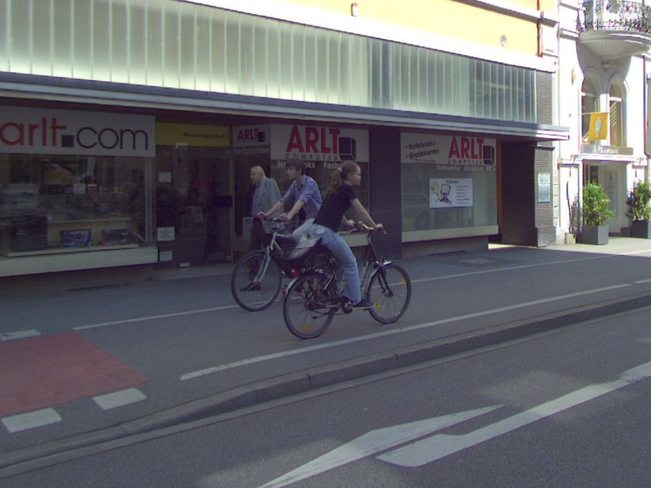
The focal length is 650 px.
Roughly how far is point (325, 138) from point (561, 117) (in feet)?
26.2

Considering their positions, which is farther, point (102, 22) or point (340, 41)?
point (340, 41)

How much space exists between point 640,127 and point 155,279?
15599mm

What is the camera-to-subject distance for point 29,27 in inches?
371

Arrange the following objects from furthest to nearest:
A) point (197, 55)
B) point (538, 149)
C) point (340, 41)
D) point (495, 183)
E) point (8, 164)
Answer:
point (8, 164) → point (495, 183) → point (538, 149) → point (340, 41) → point (197, 55)

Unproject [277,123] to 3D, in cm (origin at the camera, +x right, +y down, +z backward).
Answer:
(-82, -201, -1119)

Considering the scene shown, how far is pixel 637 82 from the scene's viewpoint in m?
18.8

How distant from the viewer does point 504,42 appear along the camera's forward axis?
15000 millimetres

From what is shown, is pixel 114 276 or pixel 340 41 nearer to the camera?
pixel 114 276

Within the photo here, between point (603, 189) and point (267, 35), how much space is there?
1038 cm

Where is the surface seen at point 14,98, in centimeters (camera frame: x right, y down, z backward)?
(-386, -175, -816)

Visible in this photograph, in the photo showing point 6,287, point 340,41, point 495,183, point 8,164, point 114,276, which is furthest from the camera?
point 8,164

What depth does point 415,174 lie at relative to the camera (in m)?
13.2

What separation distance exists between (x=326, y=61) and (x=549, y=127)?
5385 millimetres

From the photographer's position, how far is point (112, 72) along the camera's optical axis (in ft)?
30.9

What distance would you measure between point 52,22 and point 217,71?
9.01ft

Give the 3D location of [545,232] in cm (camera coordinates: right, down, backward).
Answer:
(549, -27, -1592)

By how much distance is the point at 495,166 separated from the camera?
56.8 feet

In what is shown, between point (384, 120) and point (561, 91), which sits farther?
point (561, 91)

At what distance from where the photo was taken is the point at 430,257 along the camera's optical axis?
13.1 m

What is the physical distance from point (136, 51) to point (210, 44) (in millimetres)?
1343

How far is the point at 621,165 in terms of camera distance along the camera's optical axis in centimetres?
1914

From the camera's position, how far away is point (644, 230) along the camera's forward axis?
19299 millimetres
